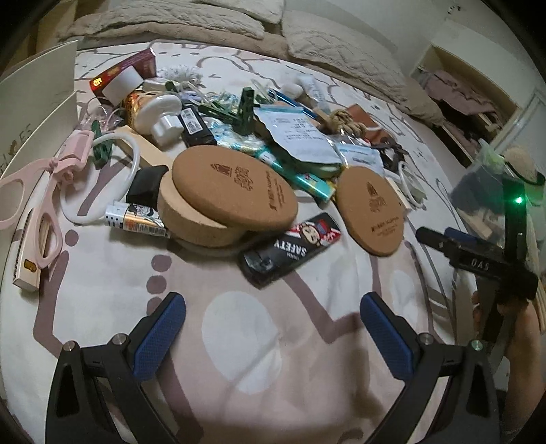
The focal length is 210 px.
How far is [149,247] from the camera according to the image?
0.387 feet

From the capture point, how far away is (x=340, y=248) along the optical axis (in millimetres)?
162

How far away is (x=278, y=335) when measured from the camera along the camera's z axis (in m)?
0.114

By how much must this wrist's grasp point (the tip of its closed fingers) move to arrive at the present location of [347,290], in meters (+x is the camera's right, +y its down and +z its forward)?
(0.056, 0.006, 0.012)

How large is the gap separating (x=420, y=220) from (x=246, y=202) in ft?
0.904

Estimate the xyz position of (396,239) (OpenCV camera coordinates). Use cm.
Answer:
(13.2, 0.6, 19.3)

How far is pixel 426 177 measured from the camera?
1.271 ft

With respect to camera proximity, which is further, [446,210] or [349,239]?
[446,210]

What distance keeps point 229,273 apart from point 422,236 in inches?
7.98

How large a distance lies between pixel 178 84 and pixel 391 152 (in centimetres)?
33.7

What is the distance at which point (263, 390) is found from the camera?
92mm

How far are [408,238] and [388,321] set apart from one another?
0.598ft

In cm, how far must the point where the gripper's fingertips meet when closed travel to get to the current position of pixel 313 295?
3.0

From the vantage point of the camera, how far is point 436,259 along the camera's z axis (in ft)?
0.727

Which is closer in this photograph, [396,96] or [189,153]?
[189,153]

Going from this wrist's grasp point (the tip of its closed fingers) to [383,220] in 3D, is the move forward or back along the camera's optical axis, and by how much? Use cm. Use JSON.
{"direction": "forward", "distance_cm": 6.0}

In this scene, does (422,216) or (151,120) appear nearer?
(151,120)

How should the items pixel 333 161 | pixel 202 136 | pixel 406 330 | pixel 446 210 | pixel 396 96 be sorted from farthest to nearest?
pixel 396 96 → pixel 446 210 → pixel 333 161 → pixel 202 136 → pixel 406 330

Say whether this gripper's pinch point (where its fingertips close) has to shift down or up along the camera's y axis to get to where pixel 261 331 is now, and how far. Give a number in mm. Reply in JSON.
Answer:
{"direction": "down", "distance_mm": 21}

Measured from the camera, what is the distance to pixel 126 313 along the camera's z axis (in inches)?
3.61

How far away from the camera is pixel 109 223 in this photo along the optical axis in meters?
0.100

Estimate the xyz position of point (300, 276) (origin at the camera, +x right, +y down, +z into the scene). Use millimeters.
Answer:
(21, 29, 141)

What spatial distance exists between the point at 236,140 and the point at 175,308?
0.531 feet

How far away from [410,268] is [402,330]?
0.154 m

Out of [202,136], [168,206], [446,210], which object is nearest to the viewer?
[168,206]

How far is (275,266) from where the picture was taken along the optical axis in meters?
0.132

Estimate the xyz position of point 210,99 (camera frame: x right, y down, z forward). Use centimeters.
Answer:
(-7.1, -15.9, 20.4)
